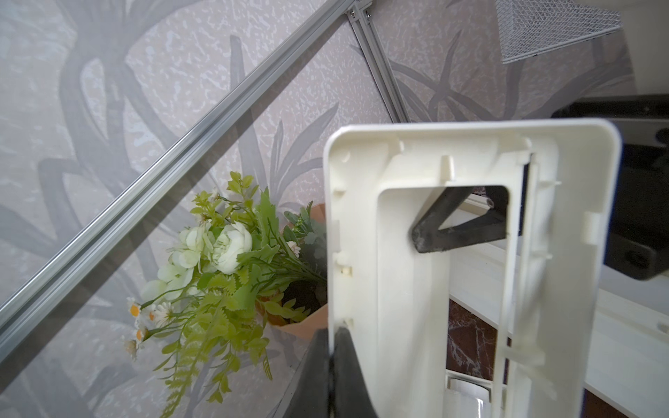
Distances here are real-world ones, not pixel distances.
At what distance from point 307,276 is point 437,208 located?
0.813ft

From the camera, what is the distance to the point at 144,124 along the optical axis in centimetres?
29.5

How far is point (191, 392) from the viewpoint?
35.4 centimetres

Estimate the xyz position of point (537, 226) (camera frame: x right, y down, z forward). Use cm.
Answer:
(8.0, 0.7, 9.2)

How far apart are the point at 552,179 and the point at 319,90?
469 mm

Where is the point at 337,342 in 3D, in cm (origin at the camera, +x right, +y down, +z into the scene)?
(0.2, 4.6, 8.5)

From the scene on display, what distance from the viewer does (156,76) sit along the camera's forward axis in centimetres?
30.1

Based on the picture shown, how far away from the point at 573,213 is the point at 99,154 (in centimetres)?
40.6

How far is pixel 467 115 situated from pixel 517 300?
0.594 meters

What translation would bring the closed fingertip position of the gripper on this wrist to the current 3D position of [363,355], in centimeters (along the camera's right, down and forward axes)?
(1.2, 0.7, 0.3)

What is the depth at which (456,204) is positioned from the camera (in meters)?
0.122

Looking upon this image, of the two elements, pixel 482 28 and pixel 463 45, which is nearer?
pixel 482 28

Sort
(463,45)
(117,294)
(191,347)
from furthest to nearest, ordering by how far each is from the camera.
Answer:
1. (463,45)
2. (117,294)
3. (191,347)

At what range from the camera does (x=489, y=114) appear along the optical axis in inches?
21.55

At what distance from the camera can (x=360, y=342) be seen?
96 millimetres

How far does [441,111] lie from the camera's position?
60.3 cm

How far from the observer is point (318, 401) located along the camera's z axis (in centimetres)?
6.0

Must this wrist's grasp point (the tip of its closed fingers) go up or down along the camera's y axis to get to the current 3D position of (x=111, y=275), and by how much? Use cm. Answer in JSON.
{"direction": "down", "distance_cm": 2.6}

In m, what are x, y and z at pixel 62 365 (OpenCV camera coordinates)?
(-0.302, 0.165, 0.260)

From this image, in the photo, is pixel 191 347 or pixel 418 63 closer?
pixel 191 347

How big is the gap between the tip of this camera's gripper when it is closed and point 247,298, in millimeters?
162

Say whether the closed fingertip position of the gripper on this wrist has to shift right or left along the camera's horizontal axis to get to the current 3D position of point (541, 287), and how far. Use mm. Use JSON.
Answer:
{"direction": "right", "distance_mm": 85}

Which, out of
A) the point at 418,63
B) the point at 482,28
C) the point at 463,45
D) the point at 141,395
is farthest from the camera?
the point at 418,63

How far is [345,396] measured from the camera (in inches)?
2.43

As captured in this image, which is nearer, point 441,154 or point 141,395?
point 441,154

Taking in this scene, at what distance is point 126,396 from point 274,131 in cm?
40.9

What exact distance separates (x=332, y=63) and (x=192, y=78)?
28.8 centimetres
